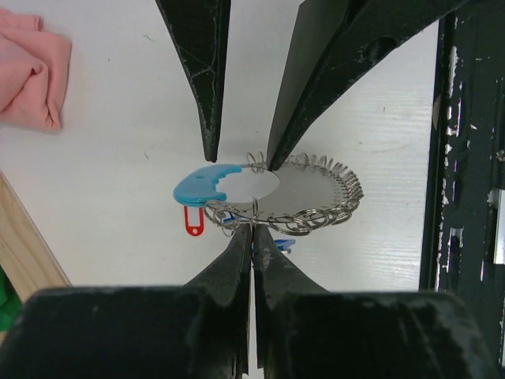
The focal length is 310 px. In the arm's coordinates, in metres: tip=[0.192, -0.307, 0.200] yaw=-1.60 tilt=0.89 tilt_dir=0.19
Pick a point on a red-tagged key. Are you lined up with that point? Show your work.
Red-tagged key: at (193, 215)
Spot straight below the gripper: (299, 203)
Offset right in the image ≈ -0.119 m
Offset up in the image ≈ -0.014 m
Image right, in the arm's axes = (cos(yaw), sin(yaw)) = (cos(-1.60), sin(-1.60)) = (-0.029, -1.000)
Image up, in the arm's axes = (-sin(yaw), cos(yaw)) = (1.000, -0.029)
Move = offset right × image right + offset up × image up = -0.119 × (-0.029, -1.000) + (-0.014) × (1.000, -0.029) = (-0.011, 0.119) m
Target = tip + move = (0.192, -0.307) + (-0.011, 0.119) = (0.181, -0.188) m
Length of the move = √((-0.011)² + 0.119²) = 0.120 m
Lined up (within 0.02 m)? 0.120 ≥ 0.02, so no
